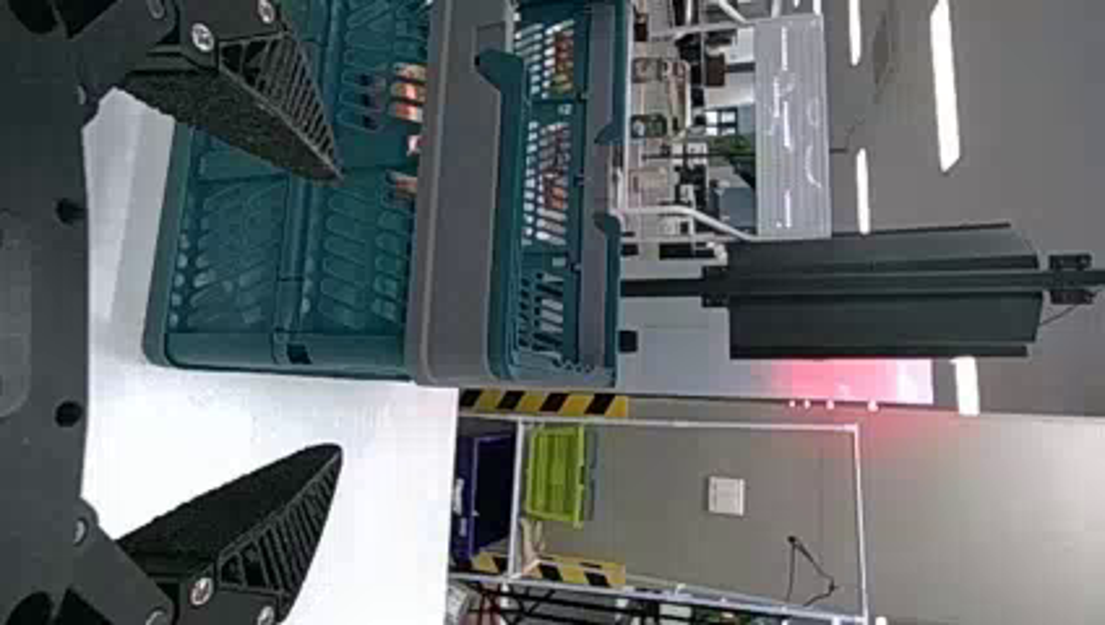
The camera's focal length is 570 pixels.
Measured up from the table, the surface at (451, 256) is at 21 cm.
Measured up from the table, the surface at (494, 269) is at 23 cm.
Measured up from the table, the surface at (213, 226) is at 3 cm.
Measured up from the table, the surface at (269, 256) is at 8 cm.
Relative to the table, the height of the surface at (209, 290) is 4 cm.
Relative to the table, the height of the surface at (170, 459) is 0 cm.
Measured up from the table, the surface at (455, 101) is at 20 cm.
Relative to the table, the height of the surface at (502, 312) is 24 cm.
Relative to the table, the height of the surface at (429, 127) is 19 cm.
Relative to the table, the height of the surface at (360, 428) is 0 cm.
